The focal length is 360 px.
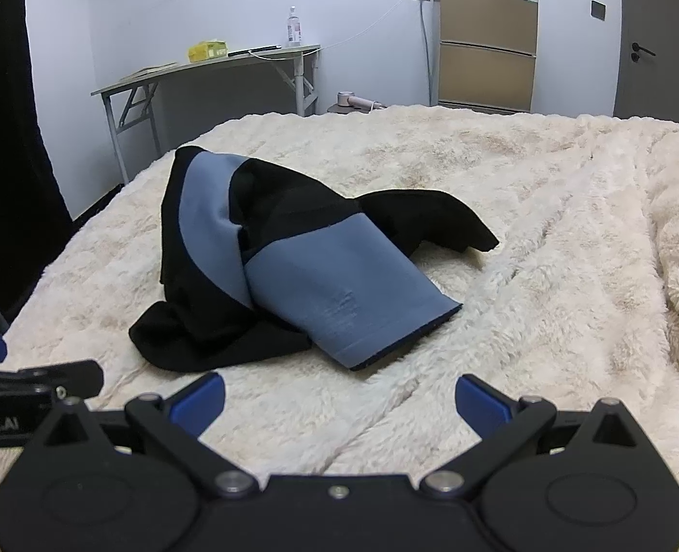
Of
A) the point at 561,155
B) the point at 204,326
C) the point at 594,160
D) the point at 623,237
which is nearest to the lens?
the point at 204,326

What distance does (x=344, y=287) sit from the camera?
282 mm

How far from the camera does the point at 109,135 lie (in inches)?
68.56

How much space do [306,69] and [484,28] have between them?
794 mm

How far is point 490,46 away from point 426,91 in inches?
19.52

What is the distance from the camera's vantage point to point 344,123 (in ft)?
2.66

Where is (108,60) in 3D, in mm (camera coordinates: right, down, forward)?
(-1296, -1234, 1442)

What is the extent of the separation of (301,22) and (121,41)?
3.352ft

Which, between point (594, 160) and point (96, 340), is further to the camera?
point (594, 160)

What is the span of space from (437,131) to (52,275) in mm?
680

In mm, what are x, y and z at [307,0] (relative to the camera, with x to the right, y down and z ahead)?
(-146, -1257, 1283)

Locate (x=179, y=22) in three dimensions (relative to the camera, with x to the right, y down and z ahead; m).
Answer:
(-0.799, -1.280, 1.343)

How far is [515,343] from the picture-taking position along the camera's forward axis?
26.4cm

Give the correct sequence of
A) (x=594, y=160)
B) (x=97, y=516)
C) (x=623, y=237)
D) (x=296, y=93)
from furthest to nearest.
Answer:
(x=296, y=93)
(x=594, y=160)
(x=623, y=237)
(x=97, y=516)

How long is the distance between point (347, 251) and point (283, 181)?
0.418 feet

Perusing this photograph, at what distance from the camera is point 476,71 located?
1.08 metres

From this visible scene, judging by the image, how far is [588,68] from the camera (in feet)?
4.06

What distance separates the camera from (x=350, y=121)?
82.8 cm

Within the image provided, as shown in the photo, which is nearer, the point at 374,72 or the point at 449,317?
the point at 449,317

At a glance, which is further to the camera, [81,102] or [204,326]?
[81,102]

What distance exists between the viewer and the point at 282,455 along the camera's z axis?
8.35 inches

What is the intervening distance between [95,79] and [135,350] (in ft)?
6.87

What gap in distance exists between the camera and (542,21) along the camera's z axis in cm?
116.8
